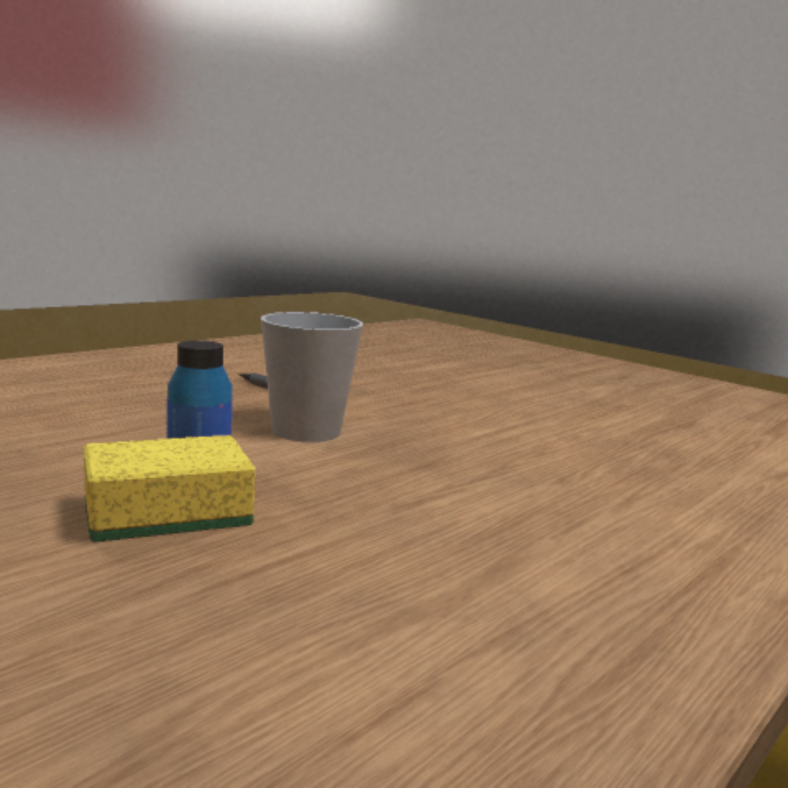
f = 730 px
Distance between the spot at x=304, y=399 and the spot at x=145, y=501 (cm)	19.3cm
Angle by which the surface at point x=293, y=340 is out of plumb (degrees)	8°
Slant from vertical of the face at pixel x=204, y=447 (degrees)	90°
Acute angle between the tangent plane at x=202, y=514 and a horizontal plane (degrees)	87°
